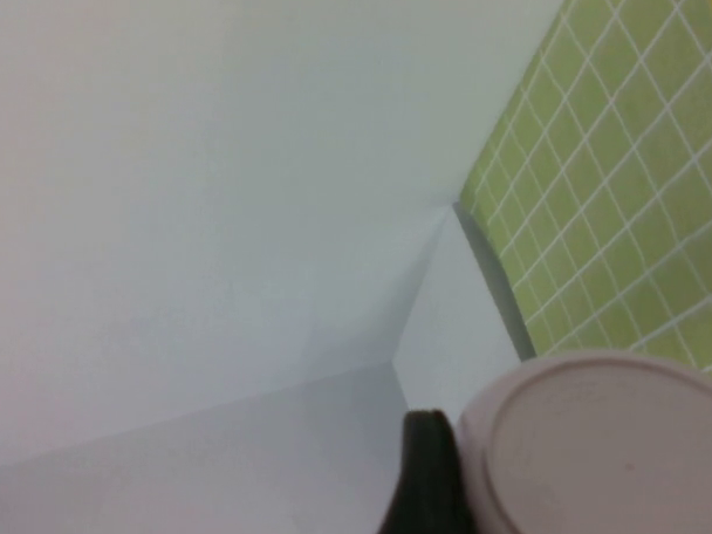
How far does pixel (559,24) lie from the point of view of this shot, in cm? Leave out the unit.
60.6
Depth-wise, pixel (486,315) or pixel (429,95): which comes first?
pixel (429,95)
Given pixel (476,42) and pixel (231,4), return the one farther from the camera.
pixel (476,42)
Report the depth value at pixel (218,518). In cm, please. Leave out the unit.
111.4
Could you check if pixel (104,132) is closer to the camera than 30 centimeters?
No.
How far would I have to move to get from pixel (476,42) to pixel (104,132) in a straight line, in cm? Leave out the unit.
30.9
